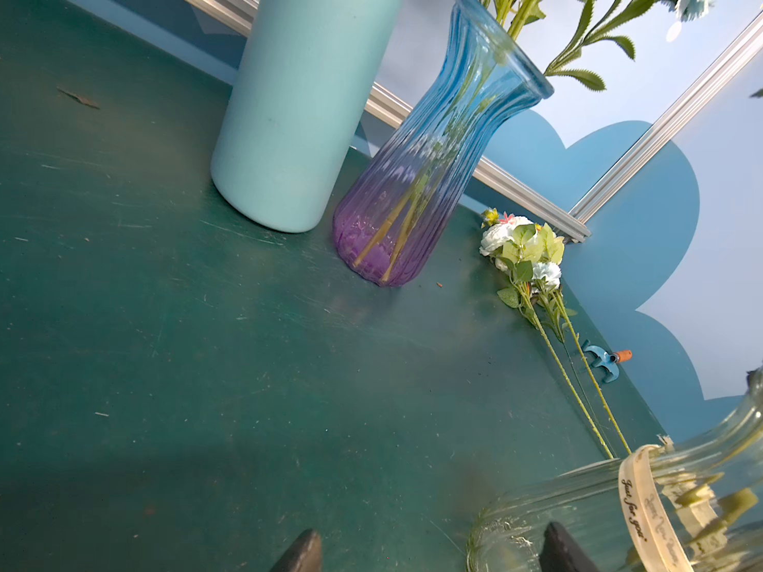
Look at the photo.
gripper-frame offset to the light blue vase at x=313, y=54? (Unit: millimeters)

Left 77 millimetres; up 136 millimetres; forward 212 millimetres.

